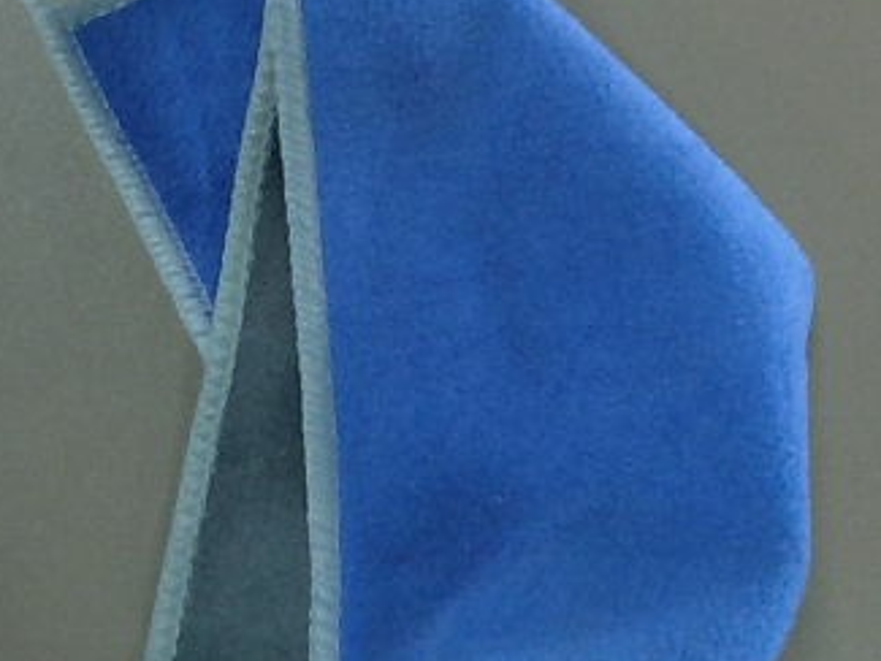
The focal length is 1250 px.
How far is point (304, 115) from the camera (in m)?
0.245
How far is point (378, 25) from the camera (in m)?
0.245
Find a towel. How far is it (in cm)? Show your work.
Location: (489, 545)
Endpoints: (200, 352), (806, 263)
Apparent span = sqrt((806 - 200)^2 + (352 - 263)^2) = 613 px
Real span ≈ 12.3 cm
Depth = focal length * real span / apparent span = 1250 * 12.3 / 613 = 25.1 cm
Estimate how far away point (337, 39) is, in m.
0.244
